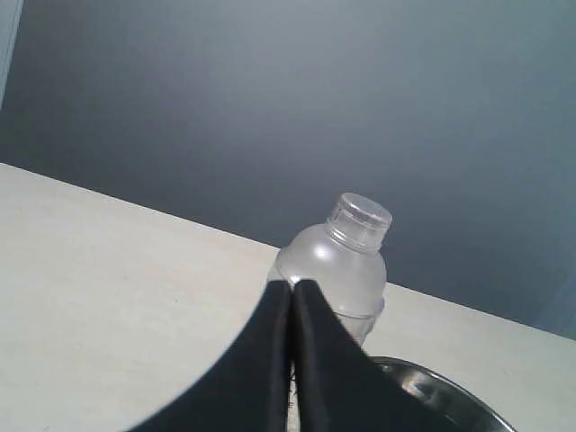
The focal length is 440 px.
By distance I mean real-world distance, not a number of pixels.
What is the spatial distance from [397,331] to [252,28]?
61.0 centimetres

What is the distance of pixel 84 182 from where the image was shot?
94.2cm

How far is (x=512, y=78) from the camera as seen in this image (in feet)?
3.10

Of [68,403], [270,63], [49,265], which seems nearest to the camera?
[68,403]

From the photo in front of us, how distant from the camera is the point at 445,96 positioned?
0.94m

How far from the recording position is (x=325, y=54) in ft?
2.92

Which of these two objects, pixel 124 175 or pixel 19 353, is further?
pixel 124 175

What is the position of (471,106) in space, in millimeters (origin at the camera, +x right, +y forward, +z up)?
(396, 956, 192)

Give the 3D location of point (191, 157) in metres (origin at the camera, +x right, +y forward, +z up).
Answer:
(-0.202, 0.941, 0.083)

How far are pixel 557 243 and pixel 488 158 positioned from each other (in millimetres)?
307

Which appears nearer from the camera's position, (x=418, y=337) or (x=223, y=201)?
(x=418, y=337)

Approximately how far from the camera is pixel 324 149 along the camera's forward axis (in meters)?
0.96

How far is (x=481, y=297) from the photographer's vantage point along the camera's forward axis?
1.14 meters

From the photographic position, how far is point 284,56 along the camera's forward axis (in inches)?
34.88

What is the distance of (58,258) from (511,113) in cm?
91.5

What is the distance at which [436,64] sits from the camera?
0.92 m

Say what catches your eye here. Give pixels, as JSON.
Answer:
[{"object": "shaker bottle", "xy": [346, 253]}]

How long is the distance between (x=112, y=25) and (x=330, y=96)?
44.2cm
